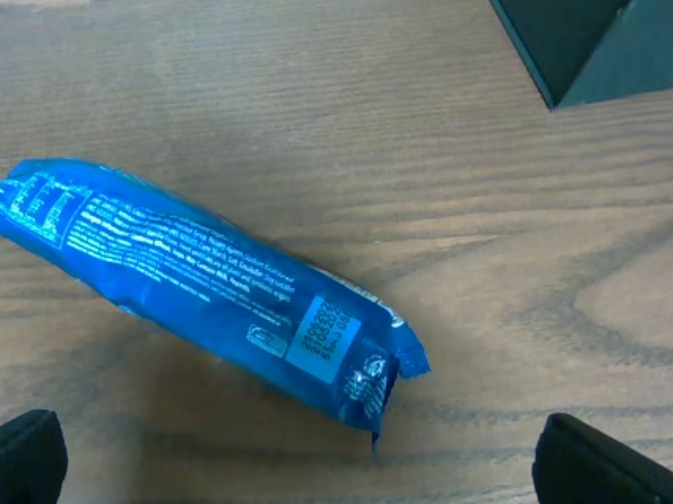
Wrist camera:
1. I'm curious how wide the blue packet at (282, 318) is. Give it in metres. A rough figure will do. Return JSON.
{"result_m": 0.04}
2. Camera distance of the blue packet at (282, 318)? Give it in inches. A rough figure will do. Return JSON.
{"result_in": 7}
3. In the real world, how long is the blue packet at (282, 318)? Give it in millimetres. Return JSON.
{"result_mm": 154}
